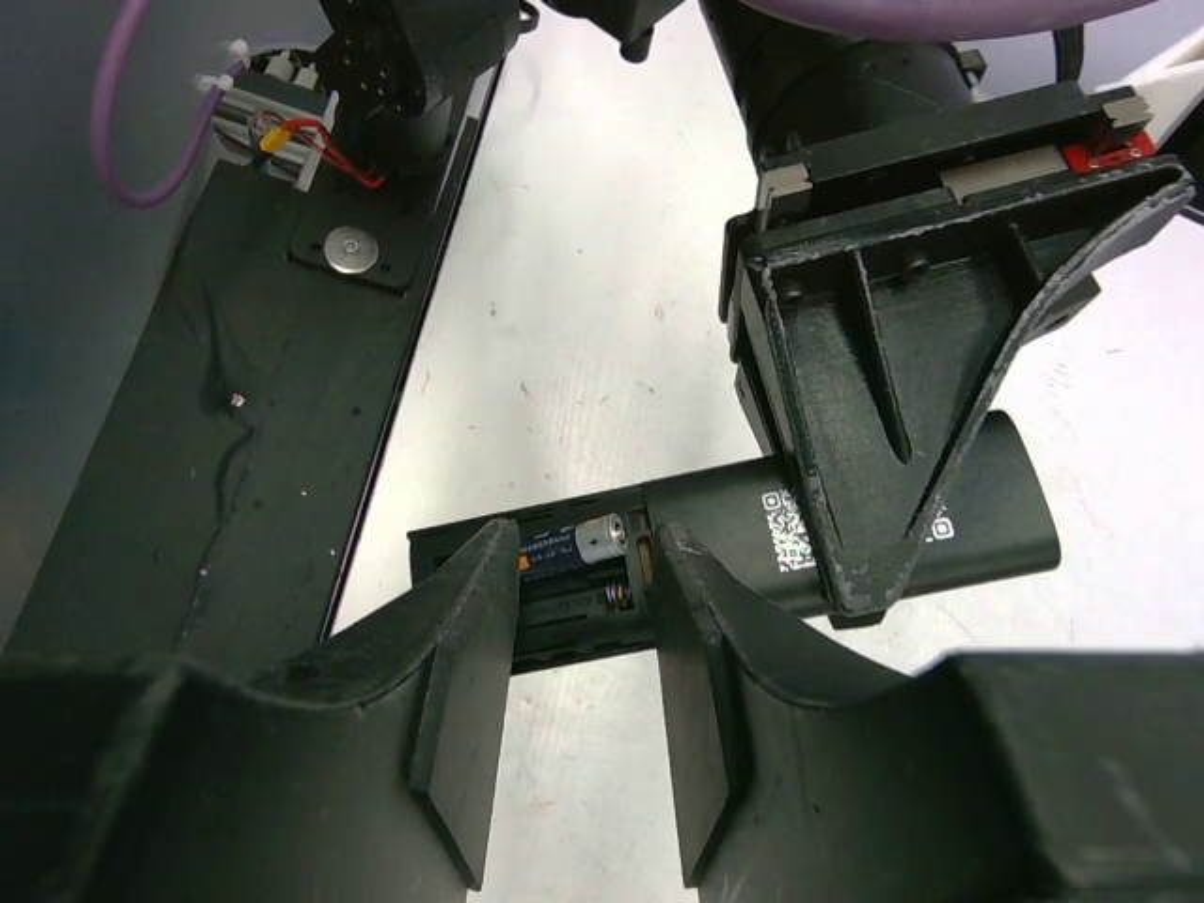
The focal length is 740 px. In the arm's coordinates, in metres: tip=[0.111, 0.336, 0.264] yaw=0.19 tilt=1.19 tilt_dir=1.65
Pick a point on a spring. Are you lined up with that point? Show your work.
Spring: at (612, 597)
Going straight down, the gripper lands at: (555, 560)
Gap right in the picture ≈ 0.013 m
Gap up in the picture ≈ -0.008 m
Picture right, in the arm's axes = (cos(yaw), sin(yaw)) = (cos(0.19), sin(0.19)) = (0.982, 0.189)
Picture up, in the arm's axes = (-sin(yaw), cos(yaw)) = (-0.189, 0.982)
Move = gap right · picture right + gap up · picture up = 0.013 · (0.982, 0.189) + (-0.008) · (-0.189, 0.982) = (0.014, -0.005) m
Target = tip + move = (0.111, 0.336) + (0.014, -0.005) = (0.125, 0.331) m
Distance to move = √(0.014² + (-0.005)²) = 0.015 m
Lined up (within 0.02 m)? 0.015 < 0.02, so yes
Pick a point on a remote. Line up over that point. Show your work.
Remote: at (990, 503)
Going straight down, the gripper lands at: (555, 560)
Gap right in the picture ≈ 0.092 m
Gap up in the picture ≈ 0.012 m
Picture right, in the arm's axes = (cos(yaw), sin(yaw)) = (cos(0.19), sin(0.19)) = (0.982, 0.189)
Picture up, in the arm's axes = (-sin(yaw), cos(yaw)) = (-0.189, 0.982)
Move = gap right · picture right + gap up · picture up = 0.092 · (0.982, 0.189) + 0.012 · (-0.189, 0.982) = (0.088, 0.029) m
Target = tip + move = (0.111, 0.336) + (0.088, 0.029) = (0.199, 0.365) m
Distance to move = √(0.088² + 0.029²) = 0.093 m
Lined up before moving (within 0.02 m)? 0.093 ≥ 0.02, so no
